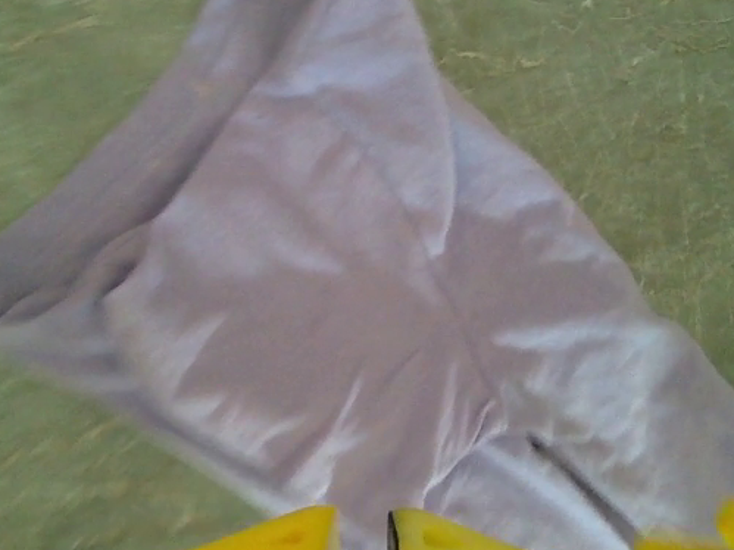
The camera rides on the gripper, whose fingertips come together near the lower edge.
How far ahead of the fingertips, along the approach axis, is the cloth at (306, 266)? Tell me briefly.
About 164 millimeters, forward only.

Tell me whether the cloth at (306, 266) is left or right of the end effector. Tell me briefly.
Left, as far as I can tell.

